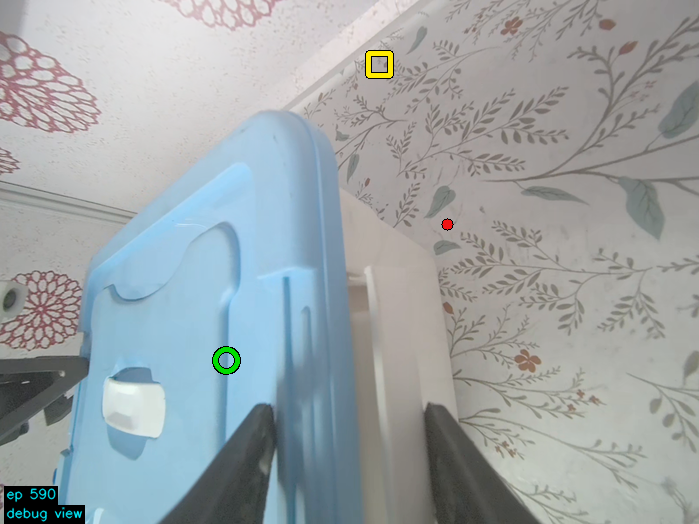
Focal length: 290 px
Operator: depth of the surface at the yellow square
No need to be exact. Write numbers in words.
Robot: Thirteen inches
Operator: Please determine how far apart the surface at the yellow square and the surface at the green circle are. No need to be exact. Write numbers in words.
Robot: Thirteen inches
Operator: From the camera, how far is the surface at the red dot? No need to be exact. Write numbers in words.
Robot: Ten inches
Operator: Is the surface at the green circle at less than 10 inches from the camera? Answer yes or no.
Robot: Yes
